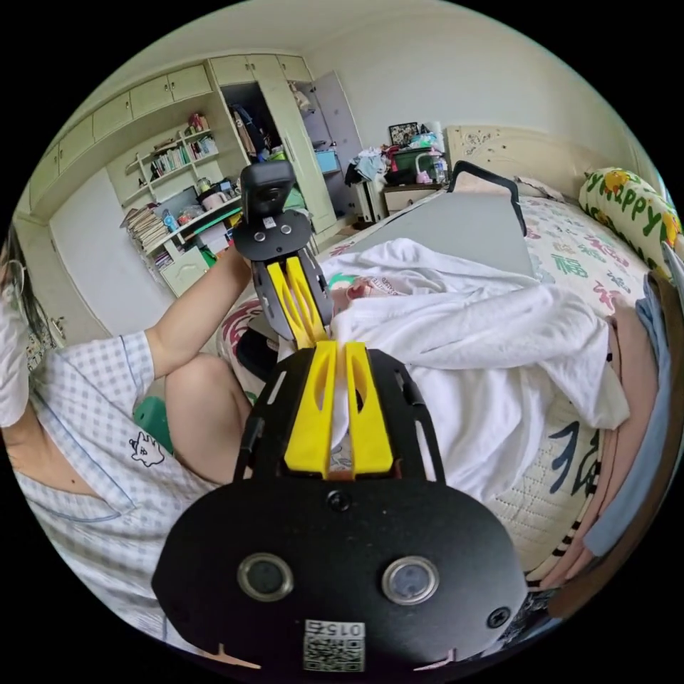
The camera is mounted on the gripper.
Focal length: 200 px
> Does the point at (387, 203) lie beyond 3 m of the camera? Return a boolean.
False
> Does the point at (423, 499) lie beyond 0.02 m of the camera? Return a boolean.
True
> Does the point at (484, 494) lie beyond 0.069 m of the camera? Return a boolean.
True
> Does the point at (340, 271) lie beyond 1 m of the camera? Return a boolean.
False
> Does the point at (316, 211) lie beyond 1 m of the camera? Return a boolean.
True
